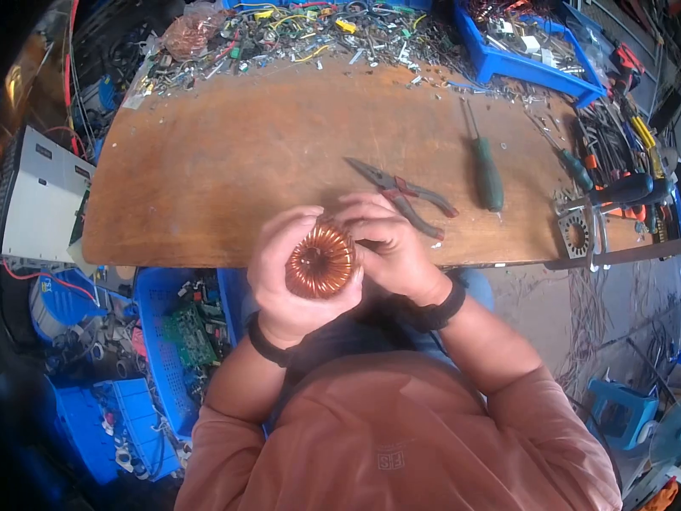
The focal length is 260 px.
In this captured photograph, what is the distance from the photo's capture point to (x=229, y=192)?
0.33 metres

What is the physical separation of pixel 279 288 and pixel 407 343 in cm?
34.4

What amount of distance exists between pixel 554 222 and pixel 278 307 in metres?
0.41

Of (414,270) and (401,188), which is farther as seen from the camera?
(401,188)

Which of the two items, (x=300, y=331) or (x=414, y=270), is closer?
(x=300, y=331)

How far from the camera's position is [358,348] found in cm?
45.6

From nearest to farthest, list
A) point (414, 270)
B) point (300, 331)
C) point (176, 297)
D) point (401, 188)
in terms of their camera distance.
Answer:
1. point (300, 331)
2. point (414, 270)
3. point (401, 188)
4. point (176, 297)

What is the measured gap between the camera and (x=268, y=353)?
0.814ft

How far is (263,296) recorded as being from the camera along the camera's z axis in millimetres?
183

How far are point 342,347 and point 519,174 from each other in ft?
1.39

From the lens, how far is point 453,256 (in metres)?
0.32

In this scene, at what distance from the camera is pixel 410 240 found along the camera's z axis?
0.820 feet

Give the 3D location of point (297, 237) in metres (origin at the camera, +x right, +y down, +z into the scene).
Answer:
(-0.029, -0.012, 0.172)

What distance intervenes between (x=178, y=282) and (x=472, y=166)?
120.2 cm

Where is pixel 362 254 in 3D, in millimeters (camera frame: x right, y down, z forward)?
(22, -1, 263)

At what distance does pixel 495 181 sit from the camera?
29.5 cm

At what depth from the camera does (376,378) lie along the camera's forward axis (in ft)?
0.97

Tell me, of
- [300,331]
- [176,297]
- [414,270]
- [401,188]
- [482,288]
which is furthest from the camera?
[176,297]

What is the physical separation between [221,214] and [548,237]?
485 millimetres

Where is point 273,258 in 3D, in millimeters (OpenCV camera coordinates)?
(-44, 2, 168)

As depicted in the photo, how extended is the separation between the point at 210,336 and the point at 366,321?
1.966ft

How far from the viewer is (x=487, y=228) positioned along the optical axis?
32.0cm
